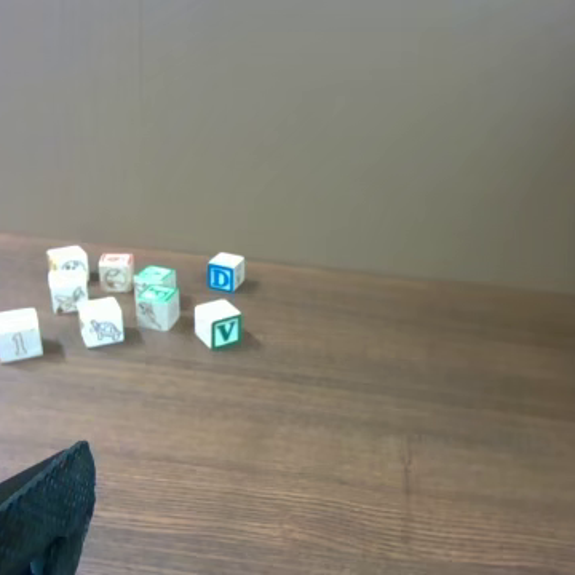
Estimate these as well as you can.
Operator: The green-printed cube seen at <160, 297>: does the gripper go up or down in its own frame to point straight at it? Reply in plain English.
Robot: You'd move down.
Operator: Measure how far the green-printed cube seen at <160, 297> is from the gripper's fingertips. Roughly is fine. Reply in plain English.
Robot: Close to 394 mm.
